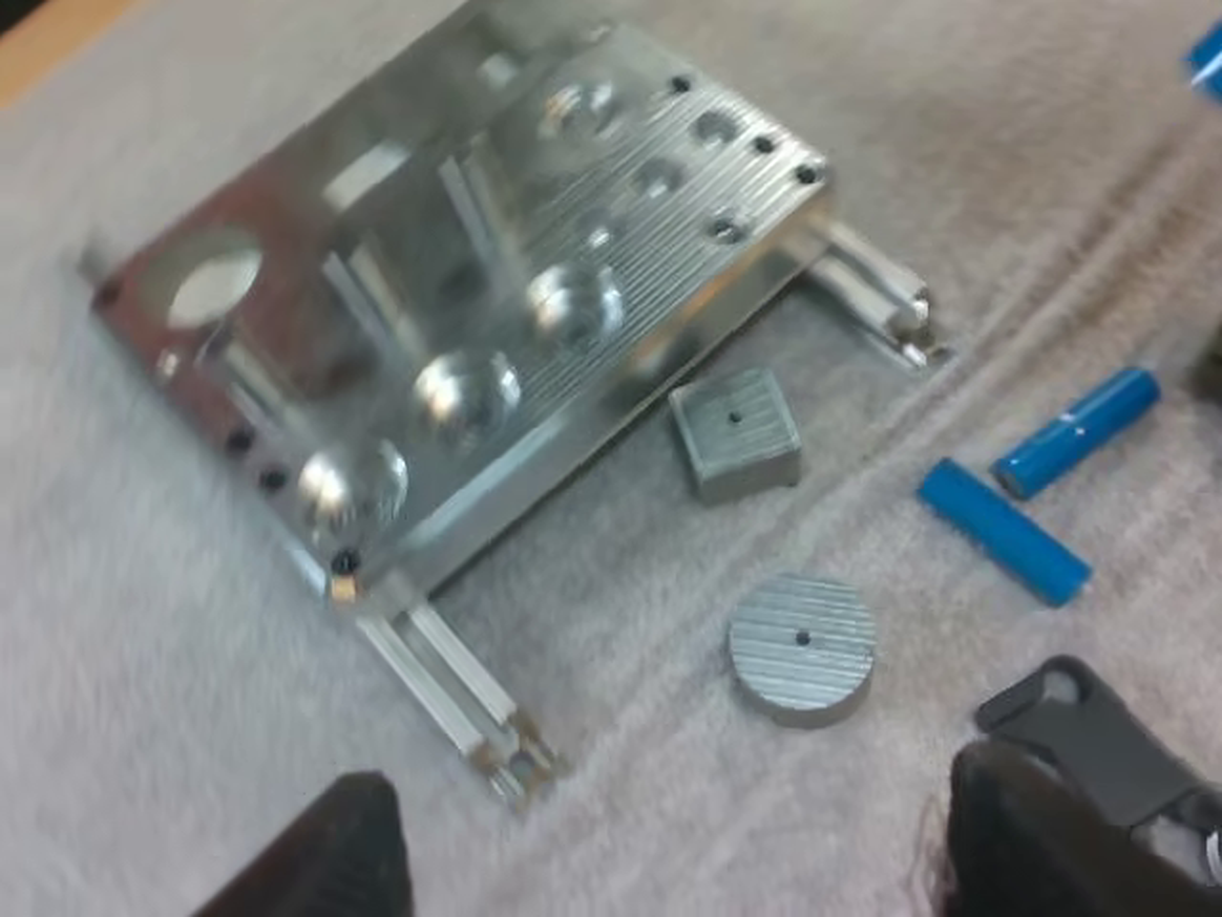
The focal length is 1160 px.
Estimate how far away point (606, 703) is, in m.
0.42
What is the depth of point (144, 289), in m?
0.47
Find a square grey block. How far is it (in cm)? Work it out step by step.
Pixel: (736, 434)
Edge pixels: (723, 377), (753, 494)
Size in the image = √((753 - 723)² + (494 - 377)²) = 121 px
True size ≈ 4.6 cm
Depth = focal length × true size / size in the image = 1160 × 4.6 / 121 = 44.1 cm
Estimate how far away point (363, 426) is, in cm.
42.2
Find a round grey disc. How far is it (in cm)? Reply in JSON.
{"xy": [802, 650], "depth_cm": 39.4}
